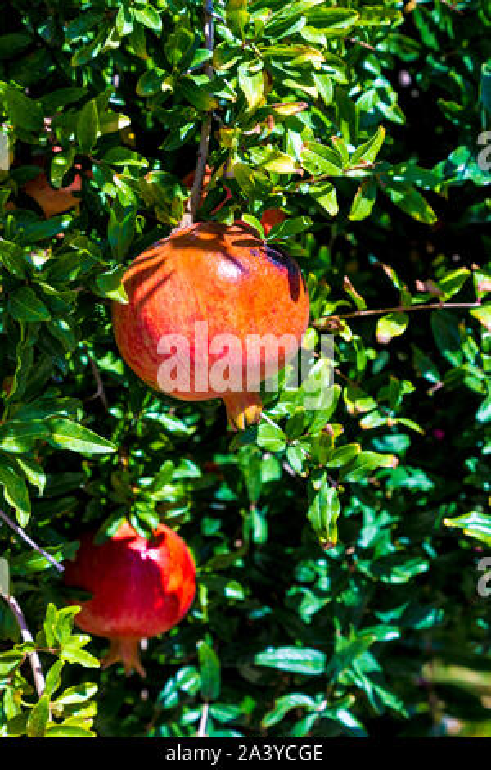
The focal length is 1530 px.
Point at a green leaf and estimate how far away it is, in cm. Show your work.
Position in the image: (293, 661)
Edges: (254, 657), (324, 662)
Size in the image = √((324 - 254)² + (662 - 657)²) = 70 px
Real size ≈ 4.1 cm
Depth = focal length · real size / size in the image = 1530 · 4.1 / 70 = 89.6 cm
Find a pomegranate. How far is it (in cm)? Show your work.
Position in the image: (208, 310)
Edges: (115, 333), (308, 298)
Size in the image = √((308 - 115)² + (333 - 298)²) = 196 px
Real size ≈ 8.4 cm
Depth = focal length · real size / size in the image = 1530 · 8.4 / 196 = 65.6 cm
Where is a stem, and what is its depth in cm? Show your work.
Position in the image: (400, 310)
Edges: (319, 318), (478, 302)
Size in the image = √((478 - 319)² + (318 - 302)²) = 160 px
Real size ≈ 8.4 cm
Depth = focal length · real size / size in the image = 1530 · 8.4 / 160 = 80.3 cm
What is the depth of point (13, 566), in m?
0.752
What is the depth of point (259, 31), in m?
0.669
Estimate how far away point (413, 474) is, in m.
0.895
